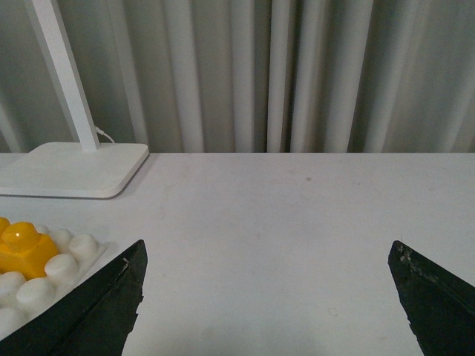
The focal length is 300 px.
Question: Check the distance from my fingertips to the yellow block @ column 27, row 250. I need it in inches. Format: JSON
Answer: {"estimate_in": 11.0}

